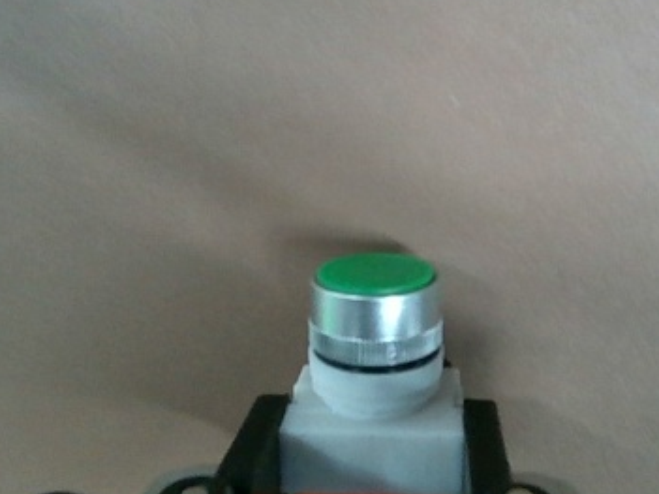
farther target (the point at (320, 297), the point at (643, 489)): point at (643, 489)
the green button seen at (372, 335) distance to camera (millimeters): 142
the point at (628, 224) depth from viewpoint (millimeters): 153
estimated depth of the point at (115, 68) (millimeters): 161
distance camera to the point at (622, 139) (millimeters): 148
the point at (419, 143) camera distance (millimeters): 155
the point at (500, 158) camera depth (millimeters): 153
real distance the green button seen at (372, 335) to the point at (628, 224) (millimeters): 62
